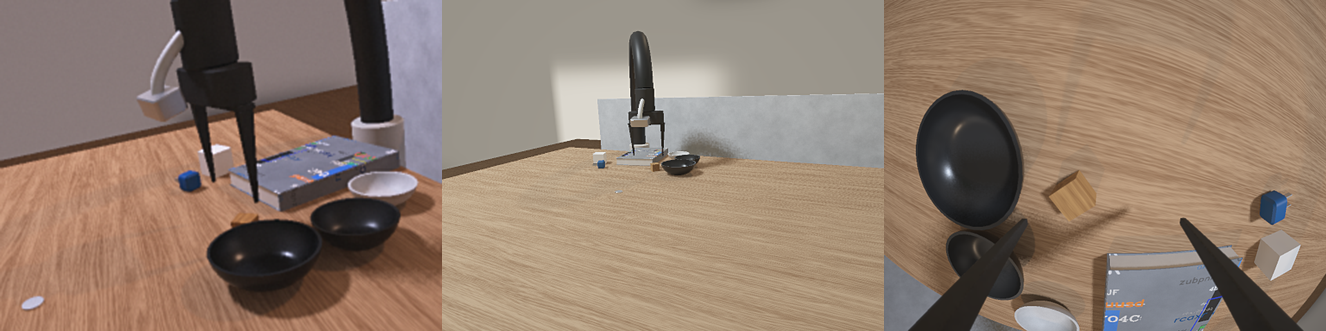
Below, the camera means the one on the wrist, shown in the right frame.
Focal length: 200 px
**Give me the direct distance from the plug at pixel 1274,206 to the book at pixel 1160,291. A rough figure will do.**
about 139 millimetres

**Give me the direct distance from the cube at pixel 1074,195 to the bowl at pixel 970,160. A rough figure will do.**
about 103 millimetres

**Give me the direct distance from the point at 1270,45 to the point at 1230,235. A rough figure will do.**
about 205 millimetres

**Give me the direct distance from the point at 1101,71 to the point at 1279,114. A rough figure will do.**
about 182 millimetres

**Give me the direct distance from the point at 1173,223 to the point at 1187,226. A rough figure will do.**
about 73 millimetres

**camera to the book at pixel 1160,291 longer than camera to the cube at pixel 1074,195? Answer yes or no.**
yes

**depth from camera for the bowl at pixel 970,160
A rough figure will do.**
about 154 millimetres

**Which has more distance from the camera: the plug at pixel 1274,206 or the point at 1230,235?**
the point at 1230,235

